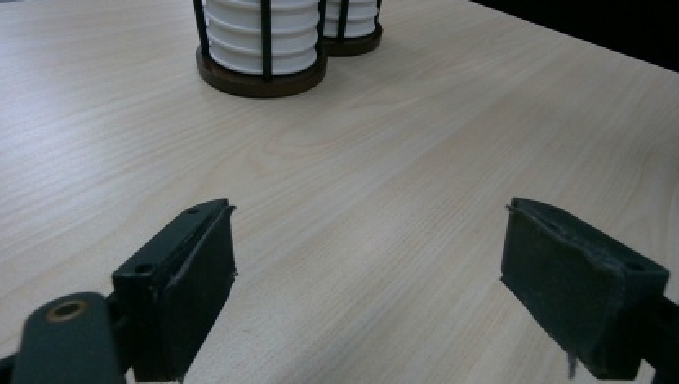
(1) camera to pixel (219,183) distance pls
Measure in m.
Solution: Approximately 0.198m.
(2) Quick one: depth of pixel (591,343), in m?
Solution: Approximately 0.069m.
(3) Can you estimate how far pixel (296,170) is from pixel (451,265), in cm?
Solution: Approximately 10.2cm.
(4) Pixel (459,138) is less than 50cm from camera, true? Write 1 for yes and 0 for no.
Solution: 1
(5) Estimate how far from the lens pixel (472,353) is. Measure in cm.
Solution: Approximately 14.6cm.
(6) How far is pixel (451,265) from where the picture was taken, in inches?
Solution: Approximately 6.9in.
